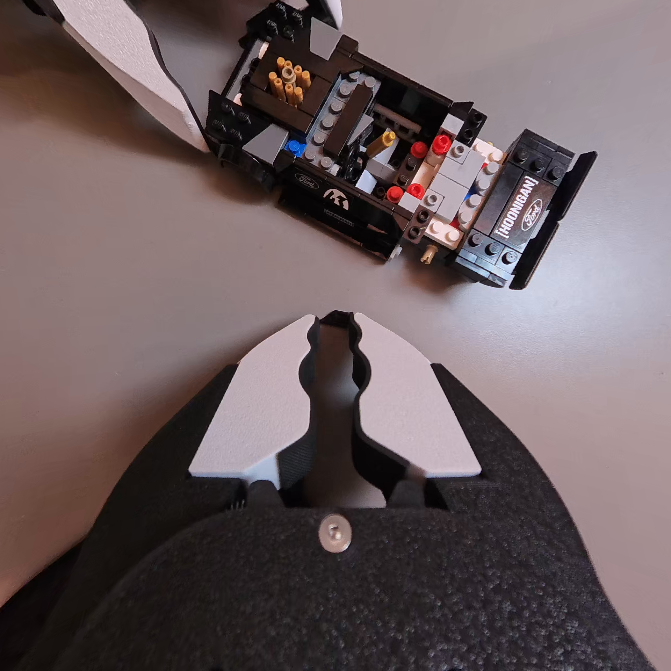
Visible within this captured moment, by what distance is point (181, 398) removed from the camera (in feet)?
0.486

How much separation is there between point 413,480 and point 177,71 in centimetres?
21.9

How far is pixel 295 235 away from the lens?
148mm

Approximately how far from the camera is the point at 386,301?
0.482 feet

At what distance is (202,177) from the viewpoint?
14.9 cm

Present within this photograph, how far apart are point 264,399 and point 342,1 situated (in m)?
0.208

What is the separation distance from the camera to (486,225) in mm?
120

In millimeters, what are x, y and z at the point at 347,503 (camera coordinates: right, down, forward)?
(6, 87, 146)

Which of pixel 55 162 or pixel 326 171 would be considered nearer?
pixel 326 171

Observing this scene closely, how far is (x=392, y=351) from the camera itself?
101mm

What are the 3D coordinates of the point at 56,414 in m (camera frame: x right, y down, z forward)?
(-0.147, 0.042, 0.149)

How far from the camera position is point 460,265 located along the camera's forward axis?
4.74 inches

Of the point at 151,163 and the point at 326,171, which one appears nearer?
the point at 326,171

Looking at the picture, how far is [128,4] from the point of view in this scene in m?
0.102

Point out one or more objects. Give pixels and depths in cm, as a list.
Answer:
- grey table (109, 254): 15.0 cm

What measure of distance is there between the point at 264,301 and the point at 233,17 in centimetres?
15.2

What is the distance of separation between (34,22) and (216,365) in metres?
0.209
